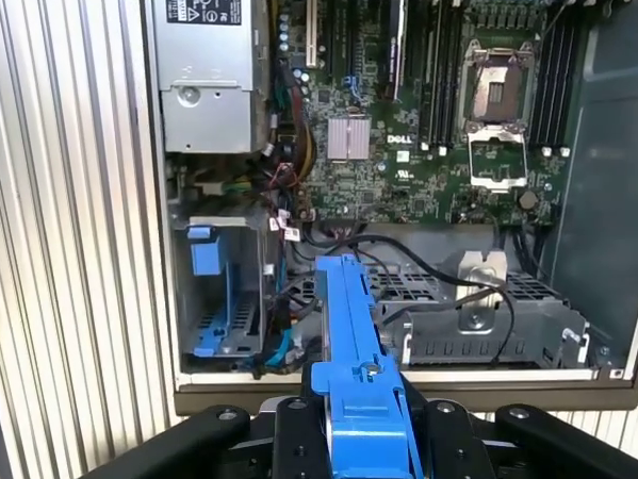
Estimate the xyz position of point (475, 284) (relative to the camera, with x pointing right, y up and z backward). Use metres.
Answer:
(0.153, -0.044, -0.410)

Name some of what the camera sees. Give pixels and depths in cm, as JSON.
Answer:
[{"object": "motherboard", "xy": [405, 105], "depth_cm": 45.5}]

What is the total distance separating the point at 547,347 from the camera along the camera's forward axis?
42.7 cm

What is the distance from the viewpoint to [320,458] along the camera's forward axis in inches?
3.43

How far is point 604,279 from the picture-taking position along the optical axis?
41.3 cm

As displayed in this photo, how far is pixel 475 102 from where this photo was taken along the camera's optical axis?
0.455 m

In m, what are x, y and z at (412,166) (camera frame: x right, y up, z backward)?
(0.104, 0.081, -0.473)

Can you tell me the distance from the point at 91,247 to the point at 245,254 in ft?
0.800

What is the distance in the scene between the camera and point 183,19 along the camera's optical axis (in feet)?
0.958

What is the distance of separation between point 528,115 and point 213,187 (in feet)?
1.137

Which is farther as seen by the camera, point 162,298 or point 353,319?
point 162,298

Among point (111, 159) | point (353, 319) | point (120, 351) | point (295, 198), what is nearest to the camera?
point (353, 319)

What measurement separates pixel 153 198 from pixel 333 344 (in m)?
0.232

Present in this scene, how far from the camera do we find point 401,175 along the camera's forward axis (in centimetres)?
47.4

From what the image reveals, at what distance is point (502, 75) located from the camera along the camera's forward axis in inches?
17.69

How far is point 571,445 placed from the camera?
9.7 cm

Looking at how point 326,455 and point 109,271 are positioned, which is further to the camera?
point 109,271

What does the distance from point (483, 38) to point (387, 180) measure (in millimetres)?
174
